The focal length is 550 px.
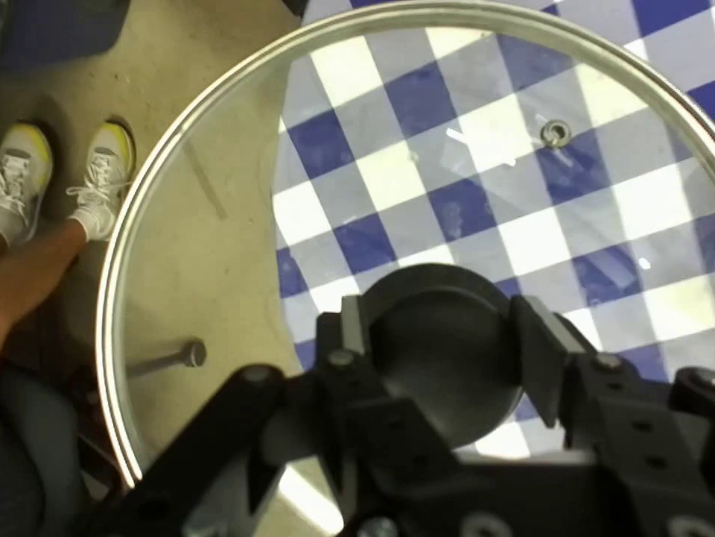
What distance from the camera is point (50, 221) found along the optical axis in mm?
1367

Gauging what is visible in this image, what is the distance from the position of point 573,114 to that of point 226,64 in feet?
3.07

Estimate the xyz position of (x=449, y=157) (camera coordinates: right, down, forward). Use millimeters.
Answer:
(68, -82, 409)

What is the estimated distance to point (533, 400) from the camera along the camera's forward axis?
0.501ft

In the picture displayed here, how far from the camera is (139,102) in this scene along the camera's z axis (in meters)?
1.21

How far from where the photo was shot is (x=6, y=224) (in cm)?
114.4

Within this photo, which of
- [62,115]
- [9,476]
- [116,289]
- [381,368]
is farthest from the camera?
[62,115]

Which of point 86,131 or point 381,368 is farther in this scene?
point 86,131

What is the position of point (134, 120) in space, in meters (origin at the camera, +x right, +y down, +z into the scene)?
(-0.511, -0.339, 1.231)

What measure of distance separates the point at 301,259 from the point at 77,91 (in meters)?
1.05

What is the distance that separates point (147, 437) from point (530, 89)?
32.4 cm

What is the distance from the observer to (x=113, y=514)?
0.08m

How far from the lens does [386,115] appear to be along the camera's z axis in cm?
40.6

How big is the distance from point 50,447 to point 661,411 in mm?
1044

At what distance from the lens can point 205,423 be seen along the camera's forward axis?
101 millimetres

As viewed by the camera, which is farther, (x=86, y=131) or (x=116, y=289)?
(x=86, y=131)

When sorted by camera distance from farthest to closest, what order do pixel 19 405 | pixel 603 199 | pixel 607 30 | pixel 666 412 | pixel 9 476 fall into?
1. pixel 19 405
2. pixel 9 476
3. pixel 603 199
4. pixel 607 30
5. pixel 666 412

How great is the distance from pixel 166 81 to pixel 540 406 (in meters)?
1.22

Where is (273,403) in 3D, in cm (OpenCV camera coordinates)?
(-1.7, 2.7, 10.9)

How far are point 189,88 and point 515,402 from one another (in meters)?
1.18

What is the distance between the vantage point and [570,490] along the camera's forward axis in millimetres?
92

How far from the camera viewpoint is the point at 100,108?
1237 mm
